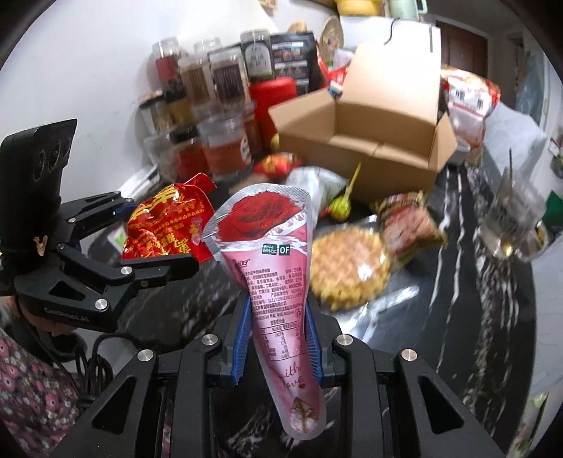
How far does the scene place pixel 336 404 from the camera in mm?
154

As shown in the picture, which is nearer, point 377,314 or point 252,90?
point 377,314

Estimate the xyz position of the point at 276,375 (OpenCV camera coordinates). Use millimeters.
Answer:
(0, 73, 101)

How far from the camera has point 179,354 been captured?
0.07 meters

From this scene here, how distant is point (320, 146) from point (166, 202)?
8.63 inches

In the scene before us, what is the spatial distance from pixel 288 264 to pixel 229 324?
0.146ft

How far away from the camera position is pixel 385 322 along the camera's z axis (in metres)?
0.20

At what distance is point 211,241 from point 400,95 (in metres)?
0.49

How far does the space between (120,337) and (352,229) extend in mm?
330

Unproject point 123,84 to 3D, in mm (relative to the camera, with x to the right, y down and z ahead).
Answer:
(-306, -312, 264)

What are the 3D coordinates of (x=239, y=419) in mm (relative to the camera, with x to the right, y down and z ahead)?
(-36, 173, 155)

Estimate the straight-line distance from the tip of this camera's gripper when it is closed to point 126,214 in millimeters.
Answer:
152

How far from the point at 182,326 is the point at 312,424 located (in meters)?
0.19

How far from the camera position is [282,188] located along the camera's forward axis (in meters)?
0.13

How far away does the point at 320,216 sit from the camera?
28.5 centimetres

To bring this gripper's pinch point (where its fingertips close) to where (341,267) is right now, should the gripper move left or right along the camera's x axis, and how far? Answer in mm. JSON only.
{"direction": "right", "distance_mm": 63}

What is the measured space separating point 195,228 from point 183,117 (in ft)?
1.19

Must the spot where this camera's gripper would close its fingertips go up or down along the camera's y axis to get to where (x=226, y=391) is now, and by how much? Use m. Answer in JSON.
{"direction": "down", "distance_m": 0.114}

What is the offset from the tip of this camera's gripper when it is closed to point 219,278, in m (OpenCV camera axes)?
(-0.073, 0.011, 0.131)

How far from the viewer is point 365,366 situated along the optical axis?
0.06 meters

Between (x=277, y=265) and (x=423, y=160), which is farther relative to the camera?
(x=423, y=160)

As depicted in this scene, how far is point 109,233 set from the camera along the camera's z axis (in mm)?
359

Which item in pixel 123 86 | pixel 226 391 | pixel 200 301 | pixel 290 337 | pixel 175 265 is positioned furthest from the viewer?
pixel 123 86

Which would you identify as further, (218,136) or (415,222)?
(218,136)

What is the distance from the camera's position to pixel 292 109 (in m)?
0.31

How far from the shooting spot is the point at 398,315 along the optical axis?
19.9 centimetres

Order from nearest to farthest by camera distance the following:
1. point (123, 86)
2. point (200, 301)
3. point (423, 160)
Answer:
point (200, 301) → point (123, 86) → point (423, 160)
